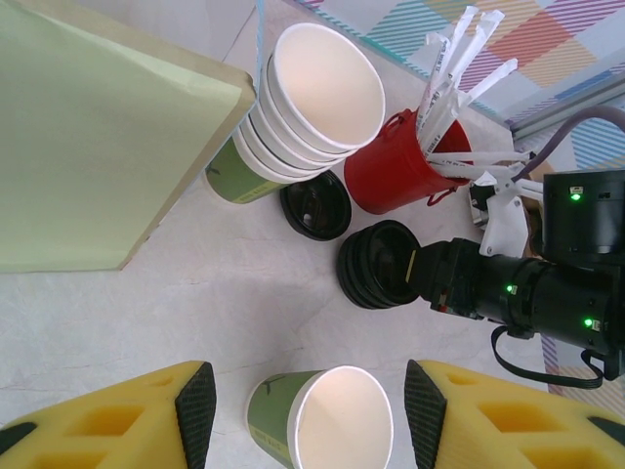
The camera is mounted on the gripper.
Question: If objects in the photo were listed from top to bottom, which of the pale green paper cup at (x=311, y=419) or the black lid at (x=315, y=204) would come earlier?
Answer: the black lid

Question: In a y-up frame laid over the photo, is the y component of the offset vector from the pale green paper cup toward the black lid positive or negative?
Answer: positive

